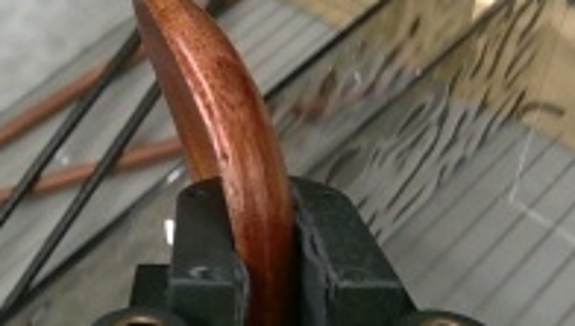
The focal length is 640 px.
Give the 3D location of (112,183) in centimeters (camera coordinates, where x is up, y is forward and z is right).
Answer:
(-0.9, 26.0, -7.3)

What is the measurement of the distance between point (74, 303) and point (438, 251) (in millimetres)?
130

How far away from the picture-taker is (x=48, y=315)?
0.150 meters

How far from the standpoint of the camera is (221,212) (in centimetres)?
9.1

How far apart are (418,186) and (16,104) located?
0.189m

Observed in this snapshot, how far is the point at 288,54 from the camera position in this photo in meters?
0.300

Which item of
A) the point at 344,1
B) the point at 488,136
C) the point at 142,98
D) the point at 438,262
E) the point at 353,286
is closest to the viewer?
the point at 353,286

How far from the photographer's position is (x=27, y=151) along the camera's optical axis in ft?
0.897

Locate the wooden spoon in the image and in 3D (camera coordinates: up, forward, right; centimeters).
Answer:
[227, 124], at (0.5, 8.6, -0.8)

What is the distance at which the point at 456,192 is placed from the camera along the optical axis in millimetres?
246

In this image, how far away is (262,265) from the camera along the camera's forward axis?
3.26 inches

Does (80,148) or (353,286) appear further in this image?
(80,148)

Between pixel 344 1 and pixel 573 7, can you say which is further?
pixel 344 1

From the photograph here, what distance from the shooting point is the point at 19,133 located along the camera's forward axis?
27.7cm

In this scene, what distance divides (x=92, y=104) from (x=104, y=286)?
0.449 ft

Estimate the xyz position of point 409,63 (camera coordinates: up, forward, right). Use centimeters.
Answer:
(3.5, 23.7, 4.2)

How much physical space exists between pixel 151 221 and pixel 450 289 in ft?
0.359

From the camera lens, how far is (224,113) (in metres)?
0.087
